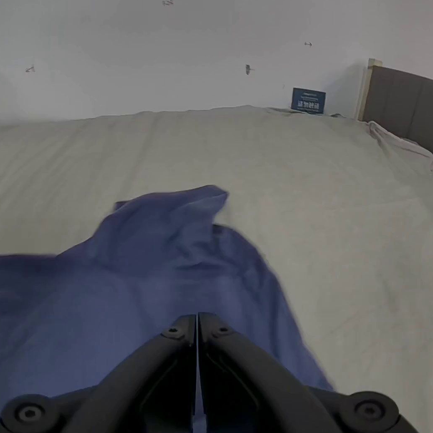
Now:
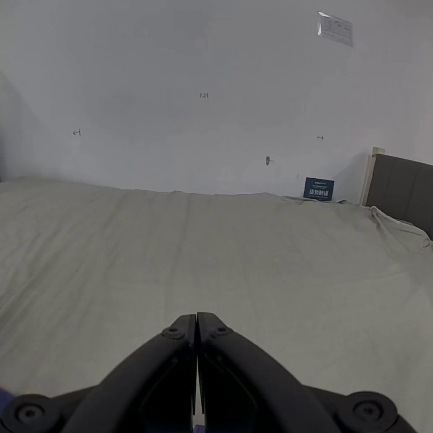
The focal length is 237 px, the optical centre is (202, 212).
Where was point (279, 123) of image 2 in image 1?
[258, 28]
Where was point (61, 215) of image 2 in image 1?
[9, 160]
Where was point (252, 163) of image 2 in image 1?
[229, 74]
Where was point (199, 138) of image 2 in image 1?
[165, 51]
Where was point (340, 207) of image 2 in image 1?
[334, 121]
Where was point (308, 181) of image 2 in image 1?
[296, 91]
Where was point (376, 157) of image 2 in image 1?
[372, 69]
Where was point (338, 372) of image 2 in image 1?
[346, 342]
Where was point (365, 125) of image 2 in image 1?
[359, 35]
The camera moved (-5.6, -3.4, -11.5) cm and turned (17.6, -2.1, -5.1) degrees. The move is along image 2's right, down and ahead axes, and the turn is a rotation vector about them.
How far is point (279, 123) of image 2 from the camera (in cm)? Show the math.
Match in image 1: (258, 28)
Lens distortion: too large to triangulate
Depth: about 106.7 cm
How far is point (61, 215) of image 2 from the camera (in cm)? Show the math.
Match in image 1: (9, 160)
Lens distortion: too large to triangulate
Depth: about 65.8 cm
